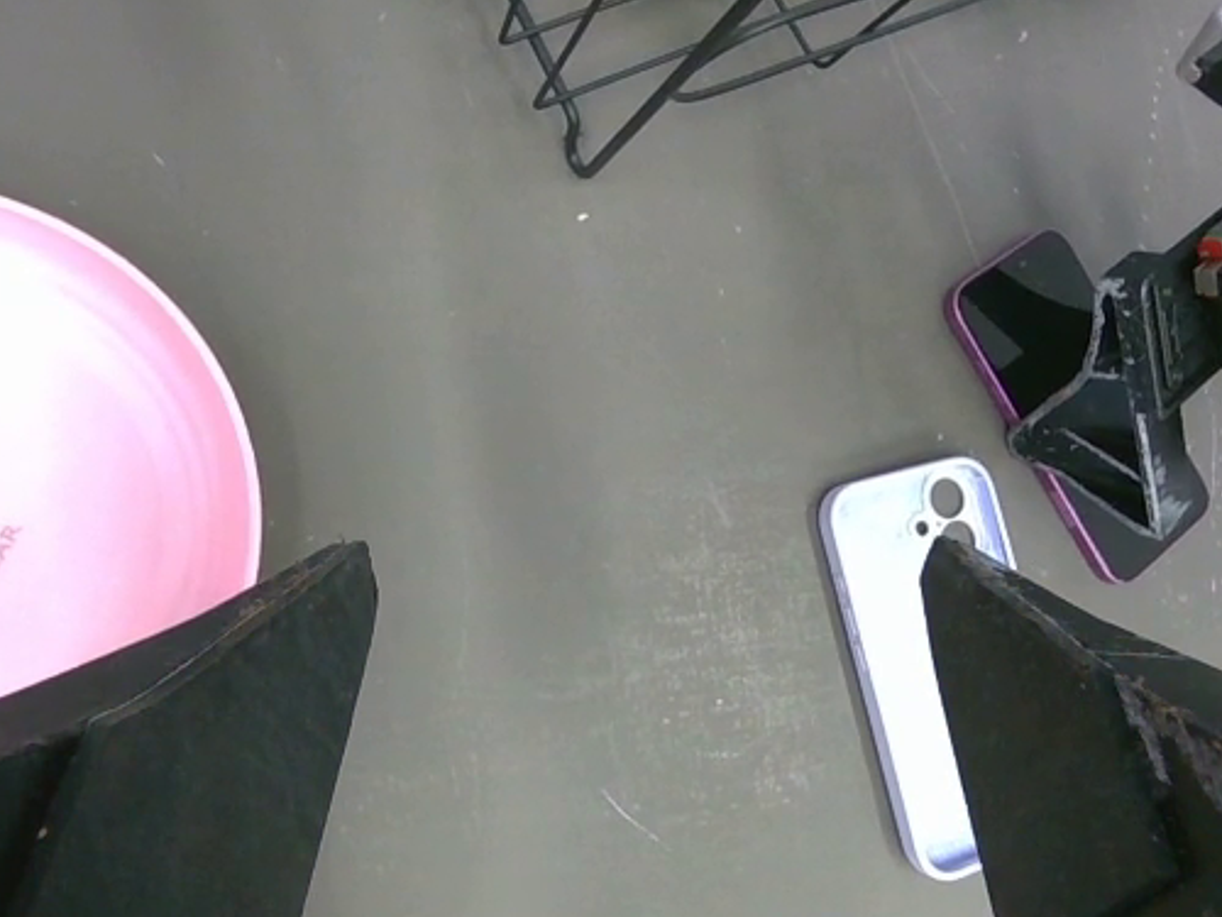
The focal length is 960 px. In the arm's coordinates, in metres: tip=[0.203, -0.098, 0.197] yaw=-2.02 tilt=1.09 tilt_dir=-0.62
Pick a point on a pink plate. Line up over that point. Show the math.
Pink plate: pixel (52, 502)
Where the gripper would land: (475, 601)
Error right in the image ≈ -0.127 m
Error up in the image ≈ 0.026 m
Image right, in the arm's axes = (cos(yaw), sin(yaw)) = (cos(-2.02), sin(-2.02)) = (-0.434, -0.901)
Image up, in the arm's axes = (-sin(yaw), cos(yaw)) = (0.901, -0.434)
Move = error right · image right + error up · image up = -0.127 · (-0.434, -0.901) + 0.026 · (0.901, -0.434) = (0.079, 0.103) m
New position = tip + move = (0.203, -0.098) + (0.079, 0.103) = (0.282, 0.005) m
Distance to move = √(0.079² + 0.103²) = 0.130 m
Lined up already (within 0.02 m)? 0.130 ≥ 0.02, so no
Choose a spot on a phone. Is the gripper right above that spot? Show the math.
Phone: pixel (883, 522)
Where the gripper would land: (475, 601)
Error right in the image ≈ 0.157 m
Error up in the image ≈ 0.032 m
Image right, in the arm's axes = (cos(yaw), sin(yaw)) = (cos(-2.02), sin(-2.02)) = (-0.434, -0.901)
Image up, in the arm's axes = (-sin(yaw), cos(yaw)) = (0.901, -0.434)
Move = error right · image right + error up · image up = 0.157 · (-0.434, -0.901) + 0.032 · (0.901, -0.434) = (-0.039, -0.155) m
New position = tip + move = (0.203, -0.098) + (-0.039, -0.155) = (0.164, -0.253) m
Distance to move = √((-0.039)² + (-0.155)²) = 0.160 m
Lined up (within 0.02 m)? 0.160 ≥ 0.02, so no
